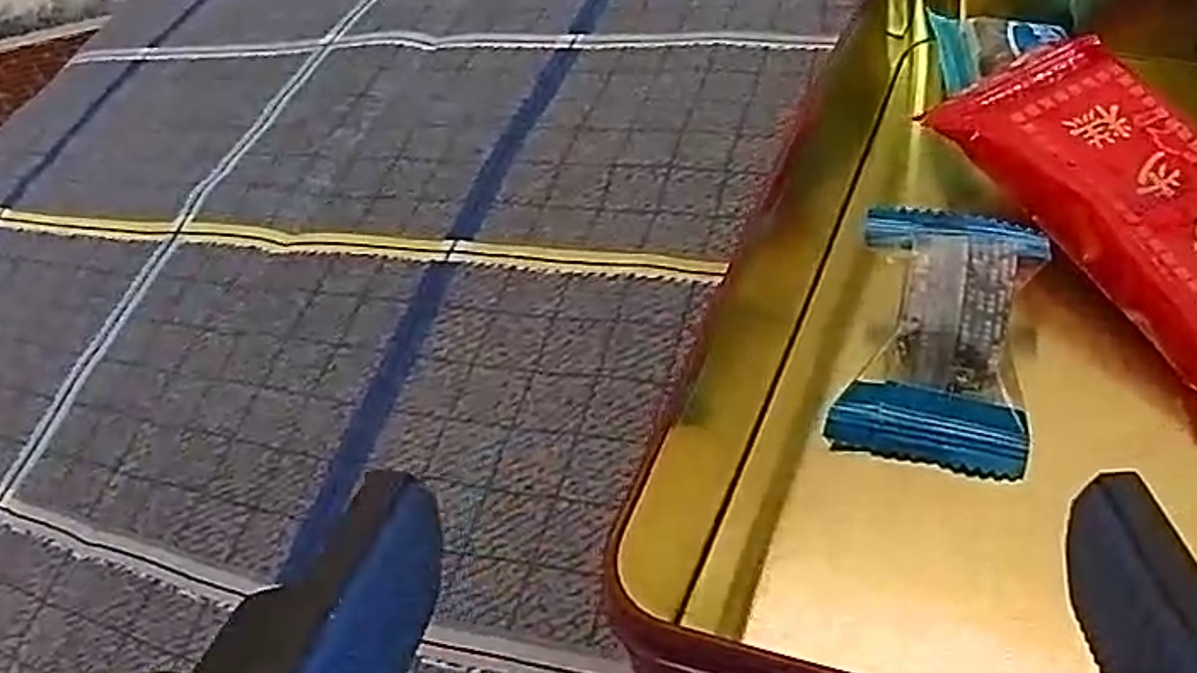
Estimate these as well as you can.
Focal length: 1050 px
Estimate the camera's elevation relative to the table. about 0.181m
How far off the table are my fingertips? about 0.070m
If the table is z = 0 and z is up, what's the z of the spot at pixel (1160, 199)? about 0.021m
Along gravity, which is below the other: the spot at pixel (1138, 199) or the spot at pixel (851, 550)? the spot at pixel (851, 550)
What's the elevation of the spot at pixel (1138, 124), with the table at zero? about 0.024m
